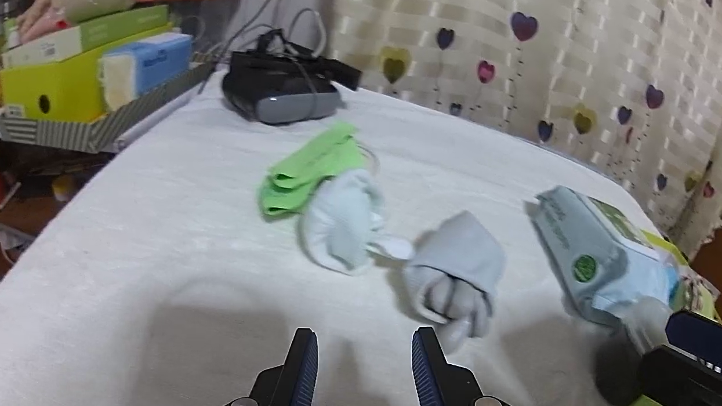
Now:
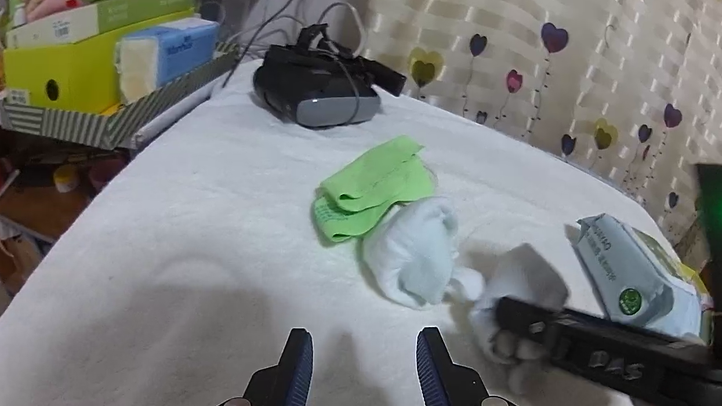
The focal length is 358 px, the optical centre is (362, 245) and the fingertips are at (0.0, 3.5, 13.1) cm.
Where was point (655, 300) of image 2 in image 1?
[610, 265]
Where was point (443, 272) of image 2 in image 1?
[361, 234]
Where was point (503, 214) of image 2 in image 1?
[454, 192]
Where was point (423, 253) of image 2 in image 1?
[340, 217]
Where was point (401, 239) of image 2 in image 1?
[321, 206]
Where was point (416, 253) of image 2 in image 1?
[335, 218]
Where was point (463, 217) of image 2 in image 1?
[409, 195]
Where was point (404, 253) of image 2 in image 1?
[325, 219]
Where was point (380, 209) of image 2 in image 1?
[311, 184]
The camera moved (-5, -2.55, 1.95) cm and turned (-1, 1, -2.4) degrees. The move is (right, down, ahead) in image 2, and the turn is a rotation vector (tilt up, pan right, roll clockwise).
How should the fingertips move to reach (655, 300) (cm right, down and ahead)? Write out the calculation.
Same point in image 1: (610, 265)
Lens distortion: too large to triangulate
Depth ≈ 22.0 cm
Right of the camera ≈ 24.2 cm
Down from the camera ≈ 4.5 cm
From the fingertips = (right, down, depth) - fingertips = (24.2, 4.5, 22.0) - (0.0, 3.5, 13.1) = (24.2, 1.0, 8.9) cm
Between the fingers? no
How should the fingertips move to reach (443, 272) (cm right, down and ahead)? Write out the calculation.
Same point in image 1: (361, 234)
Lens distortion: small
Without the rotation = (361, 234) rotated by (1, -1, 2.4) degrees = (355, 228)
Parallax in x = 355 - 443 = -88 px
Pixels from centre = 355 - 362 = -7 px
Depth = (focal length × move right - pixels from centre × move ahead) / parallax = (358 × (-5) - (-7) × 1.95) / (-88) = (-1790 - (-13.65)) / (-88) = -1776.35 / (-88) = 20.2 cm
Right of the camera = (x - centre x) × depth / focal length = (443 - 362) × 20.2 / 358 = 4.6 cm
Down from the camera = (y - centre y) × depth / focal length = (272 - 245) × 20.2 / 358 = 1.5 cm
From the fingertips = (right, down, depth) - fingertips = (4.6, 1.5, 20.2) - (0.0, 3.5, 13.1) = (4.6, -2.0, 7.1) cm
Between the fingers? no
